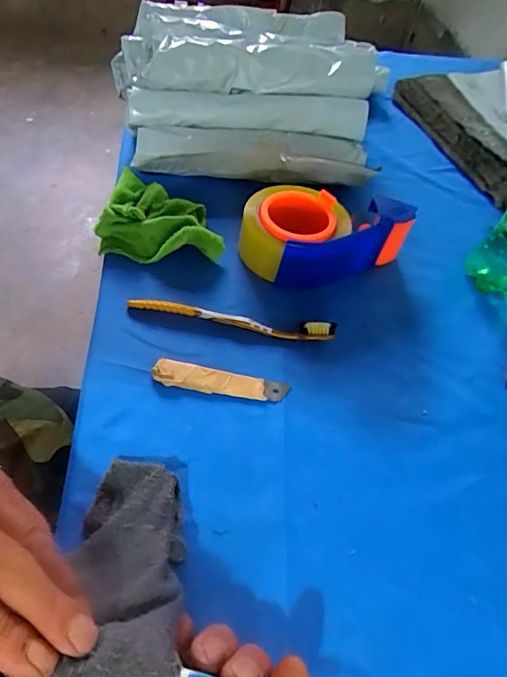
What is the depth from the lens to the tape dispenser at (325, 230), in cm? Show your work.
Opposite edges: (241, 219), (405, 239)
Real size parallel to the image plane ≈ 16.3 cm
Size in pixels = √((405 − 241)² + (239 − 219)²) = 165 px
Focal length ≈ 470 px
Distance = focal length × real size ÷ size in pixels = 470 × 16.3 ÷ 165 = 46.4 cm
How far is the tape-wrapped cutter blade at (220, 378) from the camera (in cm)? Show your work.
Opposite edges: (151, 369), (285, 396)
Real size parallel to the image plane ≈ 11.2 cm
Size in pixels = √((285 − 151)² + (396 − 369)²) = 137 px
Distance = focal length × real size ÷ size in pixels = 470 × 11.2 ÷ 137 = 38.4 cm
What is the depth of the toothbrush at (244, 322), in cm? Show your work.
Opposite edges: (127, 307), (334, 334)
Real size parallel to the image plane ≈ 18.7 cm
Size in pixels = √((334 − 127)² + (334 − 307)²) = 209 px
Distance = focal length × real size ÷ size in pixels = 470 × 18.7 ÷ 209 = 42.1 cm
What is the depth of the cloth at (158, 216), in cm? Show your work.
Opposite edges: (96, 235), (219, 235)
Real size parallel to the image plane ≈ 12.9 cm
Size in pixels = 219 − 96 = 123 px
Distance = focal length × real size ÷ size in pixels = 470 × 12.9 ÷ 123 = 49.3 cm
